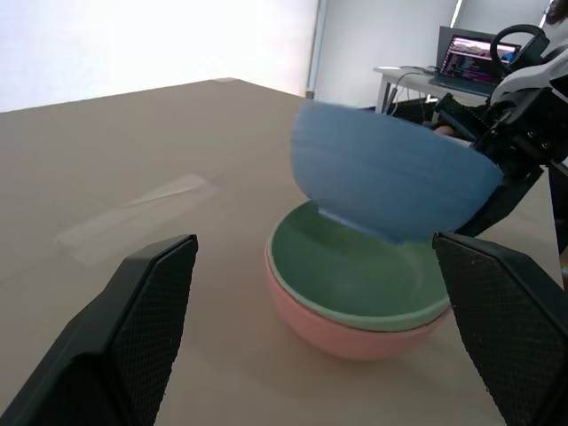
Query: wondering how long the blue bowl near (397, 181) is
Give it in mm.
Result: around 119 millimeters
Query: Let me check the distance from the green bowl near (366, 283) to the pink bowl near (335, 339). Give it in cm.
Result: around 8.6 centimeters
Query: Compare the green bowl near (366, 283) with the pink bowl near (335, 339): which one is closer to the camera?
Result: the pink bowl
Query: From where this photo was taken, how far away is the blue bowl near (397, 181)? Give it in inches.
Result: around 7.5 inches
